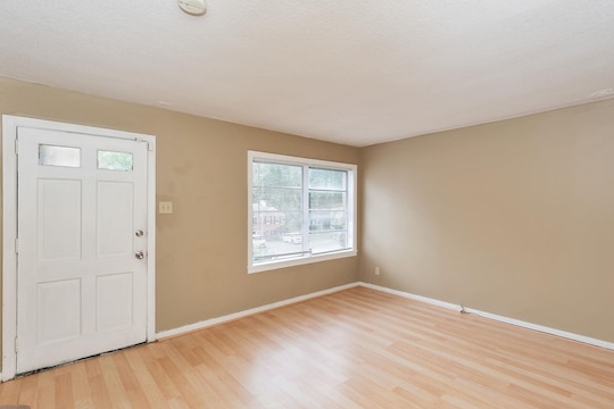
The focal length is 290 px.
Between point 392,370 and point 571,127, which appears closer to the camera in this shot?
point 392,370

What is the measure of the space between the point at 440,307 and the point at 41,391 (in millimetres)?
4201

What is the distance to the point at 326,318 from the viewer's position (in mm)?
3626

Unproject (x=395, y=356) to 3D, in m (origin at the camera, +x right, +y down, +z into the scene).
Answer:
(0.84, 1.44, 2.67)

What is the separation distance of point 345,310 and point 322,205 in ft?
5.56

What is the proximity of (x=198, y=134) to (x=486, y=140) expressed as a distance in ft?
11.4

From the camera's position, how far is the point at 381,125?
378 cm

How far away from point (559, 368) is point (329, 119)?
333 cm

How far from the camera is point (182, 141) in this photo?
337 centimetres

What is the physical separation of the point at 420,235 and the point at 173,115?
3.56m

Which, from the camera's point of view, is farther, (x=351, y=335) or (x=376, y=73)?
(x=351, y=335)

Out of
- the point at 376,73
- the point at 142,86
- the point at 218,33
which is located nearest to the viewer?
the point at 218,33

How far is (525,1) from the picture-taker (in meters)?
1.46

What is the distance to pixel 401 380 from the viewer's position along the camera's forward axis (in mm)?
2280

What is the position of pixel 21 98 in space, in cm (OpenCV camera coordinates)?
(-234, -87, 262)

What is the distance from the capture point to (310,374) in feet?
7.93

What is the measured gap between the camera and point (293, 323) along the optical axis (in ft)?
11.5

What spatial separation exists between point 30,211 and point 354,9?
2.95 metres

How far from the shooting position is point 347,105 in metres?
3.03

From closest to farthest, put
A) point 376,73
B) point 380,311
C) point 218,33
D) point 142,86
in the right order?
point 218,33 → point 376,73 → point 142,86 → point 380,311

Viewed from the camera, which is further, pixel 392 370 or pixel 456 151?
pixel 456 151

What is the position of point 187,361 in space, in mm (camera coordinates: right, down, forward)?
(-1079, 1436, 2679)

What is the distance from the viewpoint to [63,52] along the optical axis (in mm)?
2153
